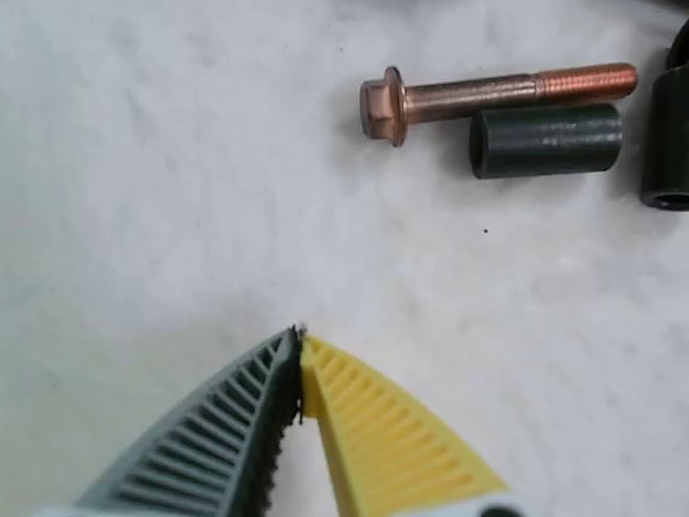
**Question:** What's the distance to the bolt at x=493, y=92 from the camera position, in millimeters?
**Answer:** approximately 146 mm

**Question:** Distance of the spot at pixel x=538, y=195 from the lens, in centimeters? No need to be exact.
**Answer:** approximately 15 cm

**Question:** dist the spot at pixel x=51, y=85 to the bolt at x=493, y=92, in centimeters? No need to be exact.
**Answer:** approximately 13 cm

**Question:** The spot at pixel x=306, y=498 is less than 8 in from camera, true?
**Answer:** yes

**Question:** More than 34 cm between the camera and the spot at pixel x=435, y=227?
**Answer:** no

